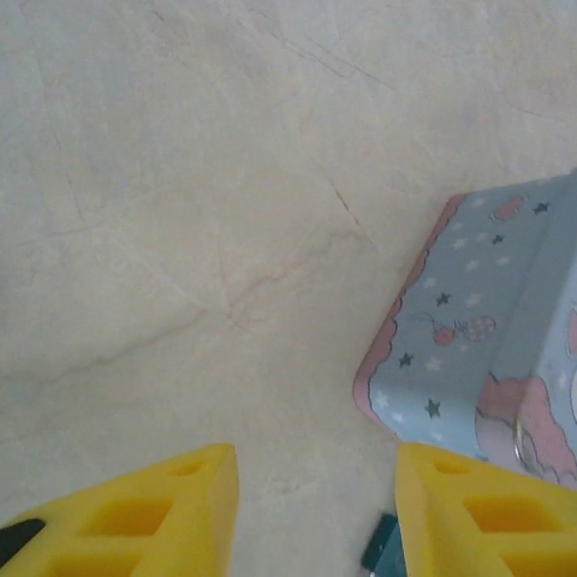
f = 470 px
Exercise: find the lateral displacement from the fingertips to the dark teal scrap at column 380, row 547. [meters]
right 0.028 m
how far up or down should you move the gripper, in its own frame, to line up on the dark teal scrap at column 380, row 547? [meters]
down 0.113 m
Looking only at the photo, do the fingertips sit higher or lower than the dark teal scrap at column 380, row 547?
higher
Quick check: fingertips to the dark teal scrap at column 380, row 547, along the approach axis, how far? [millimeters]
63 mm
